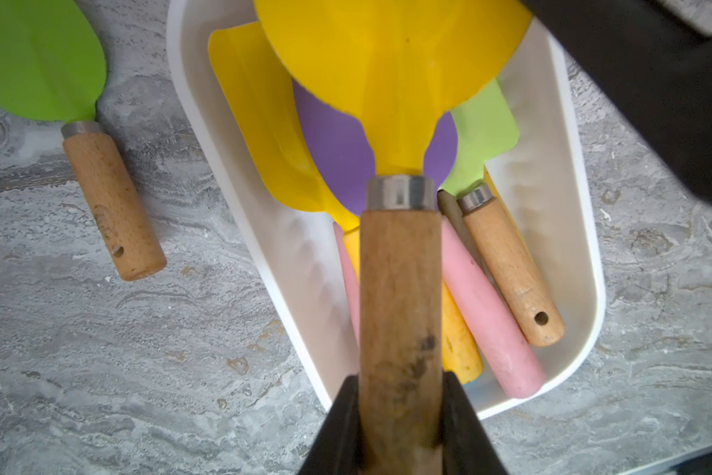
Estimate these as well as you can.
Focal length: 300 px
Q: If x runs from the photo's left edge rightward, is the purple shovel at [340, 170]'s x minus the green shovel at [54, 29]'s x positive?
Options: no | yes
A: yes
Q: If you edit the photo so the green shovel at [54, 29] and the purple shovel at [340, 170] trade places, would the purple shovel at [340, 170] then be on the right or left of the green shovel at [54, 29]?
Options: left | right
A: left
